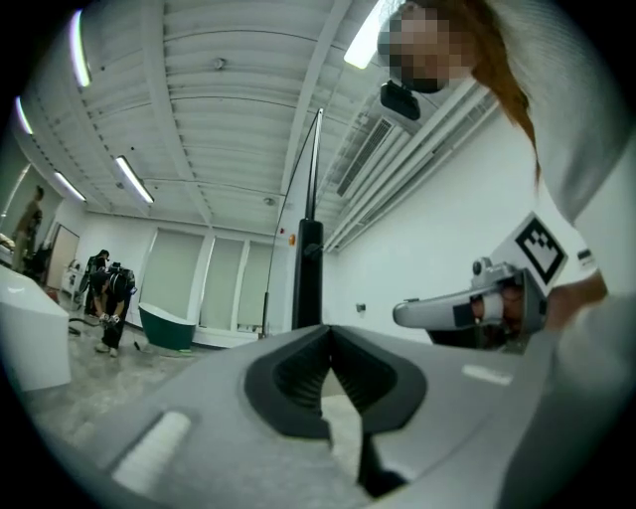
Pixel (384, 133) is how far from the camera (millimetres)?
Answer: 1207 mm.
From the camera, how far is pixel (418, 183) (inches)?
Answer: 62.5 in.
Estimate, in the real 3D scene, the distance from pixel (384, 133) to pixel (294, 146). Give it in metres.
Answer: 0.957 m.
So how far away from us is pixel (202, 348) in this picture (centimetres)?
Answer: 215.2 cm.
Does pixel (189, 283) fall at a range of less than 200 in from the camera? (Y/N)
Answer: Y.
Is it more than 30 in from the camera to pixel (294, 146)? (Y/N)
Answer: Y.
